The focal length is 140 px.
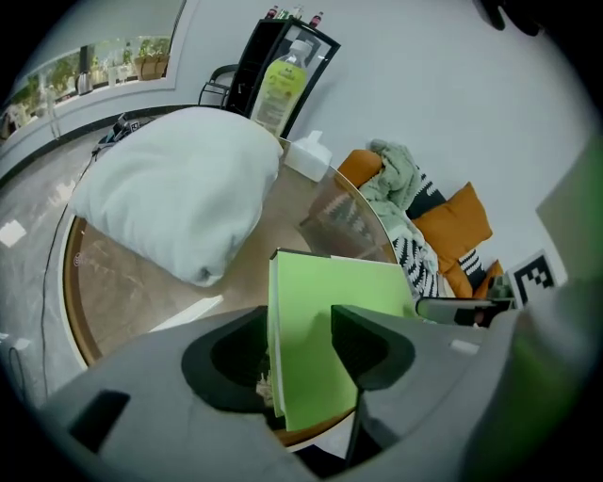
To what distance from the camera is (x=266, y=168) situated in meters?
0.15

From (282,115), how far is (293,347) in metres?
0.30

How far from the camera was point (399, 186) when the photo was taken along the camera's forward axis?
515mm

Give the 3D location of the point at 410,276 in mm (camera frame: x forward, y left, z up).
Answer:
(467, -423, -153)

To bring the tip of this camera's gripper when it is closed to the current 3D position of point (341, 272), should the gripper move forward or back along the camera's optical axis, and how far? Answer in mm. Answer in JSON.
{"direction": "forward", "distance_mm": 25}

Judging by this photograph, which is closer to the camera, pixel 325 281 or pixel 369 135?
pixel 325 281

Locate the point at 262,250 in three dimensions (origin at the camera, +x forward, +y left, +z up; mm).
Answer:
(143, 41, -14)

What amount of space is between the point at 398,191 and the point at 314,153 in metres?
0.55

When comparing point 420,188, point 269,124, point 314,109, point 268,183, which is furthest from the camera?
point 314,109

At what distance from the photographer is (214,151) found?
99 mm

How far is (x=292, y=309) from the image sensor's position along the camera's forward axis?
0.12 metres

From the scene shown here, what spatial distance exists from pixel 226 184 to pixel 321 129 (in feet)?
4.46

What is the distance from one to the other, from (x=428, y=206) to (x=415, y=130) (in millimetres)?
524

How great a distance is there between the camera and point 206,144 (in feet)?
0.32

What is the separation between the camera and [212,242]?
8.5cm

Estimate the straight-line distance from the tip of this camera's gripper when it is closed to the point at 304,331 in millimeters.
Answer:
32

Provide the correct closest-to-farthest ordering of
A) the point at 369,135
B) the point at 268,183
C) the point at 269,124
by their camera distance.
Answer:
the point at 268,183 → the point at 269,124 → the point at 369,135

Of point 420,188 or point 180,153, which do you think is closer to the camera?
point 180,153

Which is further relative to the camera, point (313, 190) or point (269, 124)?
point (313, 190)

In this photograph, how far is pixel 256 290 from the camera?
0.12 meters

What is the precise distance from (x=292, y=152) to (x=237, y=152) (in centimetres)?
18.2

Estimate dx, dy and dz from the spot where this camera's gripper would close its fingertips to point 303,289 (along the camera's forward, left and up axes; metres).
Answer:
(0.017, 0.006, 0.005)

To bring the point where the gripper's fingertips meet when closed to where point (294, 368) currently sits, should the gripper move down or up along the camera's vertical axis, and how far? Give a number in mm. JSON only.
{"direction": "down", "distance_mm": 56}

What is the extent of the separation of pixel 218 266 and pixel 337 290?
0.335 feet

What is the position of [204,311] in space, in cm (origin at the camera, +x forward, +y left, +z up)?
(9.8, 8.1, -6.2)

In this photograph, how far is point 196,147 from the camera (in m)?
0.09

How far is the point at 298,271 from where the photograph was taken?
0.13 metres
